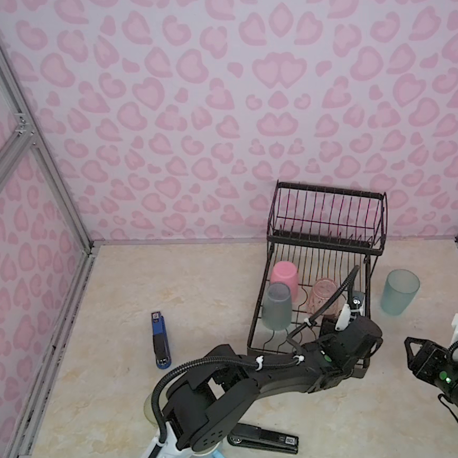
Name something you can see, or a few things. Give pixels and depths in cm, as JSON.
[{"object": "opaque pink plastic cup", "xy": [286, 272], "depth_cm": 99.0}, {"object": "black stapler", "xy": [240, 433], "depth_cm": 80.6}]
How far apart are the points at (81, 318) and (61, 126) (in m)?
0.491
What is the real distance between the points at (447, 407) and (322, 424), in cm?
28.9
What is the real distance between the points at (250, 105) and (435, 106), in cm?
44.3
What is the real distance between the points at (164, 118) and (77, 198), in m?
0.375
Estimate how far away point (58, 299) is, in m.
1.127
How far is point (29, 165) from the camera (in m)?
0.981
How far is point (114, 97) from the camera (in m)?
0.922
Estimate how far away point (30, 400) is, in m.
0.958
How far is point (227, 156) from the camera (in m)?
1.043
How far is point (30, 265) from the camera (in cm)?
99.3
